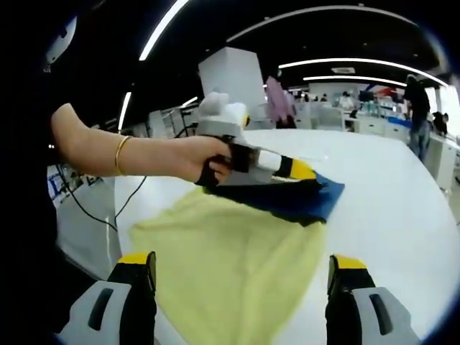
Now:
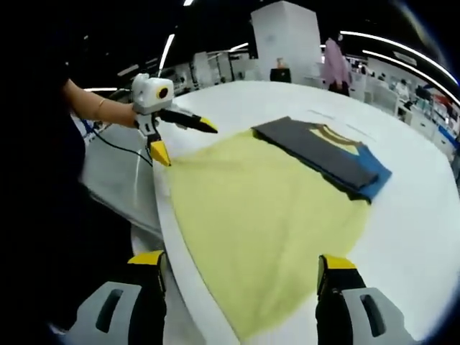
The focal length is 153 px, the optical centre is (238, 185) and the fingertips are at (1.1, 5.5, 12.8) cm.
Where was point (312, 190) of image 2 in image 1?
[263, 229]
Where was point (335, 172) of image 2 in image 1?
[284, 205]
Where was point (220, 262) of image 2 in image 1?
[189, 316]
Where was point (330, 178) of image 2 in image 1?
[280, 213]
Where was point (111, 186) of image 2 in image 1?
[83, 251]
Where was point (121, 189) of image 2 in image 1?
[92, 255]
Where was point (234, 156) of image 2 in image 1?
[188, 214]
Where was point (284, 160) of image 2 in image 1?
[234, 208]
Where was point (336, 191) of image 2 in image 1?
[288, 223]
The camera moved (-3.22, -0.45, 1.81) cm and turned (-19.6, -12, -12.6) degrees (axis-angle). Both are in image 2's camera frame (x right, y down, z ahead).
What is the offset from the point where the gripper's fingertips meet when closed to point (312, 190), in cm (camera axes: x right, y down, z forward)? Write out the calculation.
In image 1: (263, 229)
Lens distortion: too large to triangulate
Estimated depth ≈ 21.6 cm
Right of the camera ≈ 11.3 cm
Down from the camera ≈ 0.9 cm
Offset = (right, down, depth) − fingertips = (11.3, 0.9, 21.6) − (1.1, 5.5, 12.8) = (10.2, -4.6, 8.8) cm
Between the fingers? no
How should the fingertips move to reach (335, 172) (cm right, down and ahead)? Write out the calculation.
In image 1: (284, 205)
Lens distortion: too large to triangulate
Estimated depth ≈ 22.2 cm
Right of the camera ≈ 16.4 cm
Down from the camera ≈ -2.1 cm
Offset = (right, down, depth) − fingertips = (16.4, -2.1, 22.2) − (1.1, 5.5, 12.8) = (15.3, -7.6, 9.4) cm
Between the fingers? no
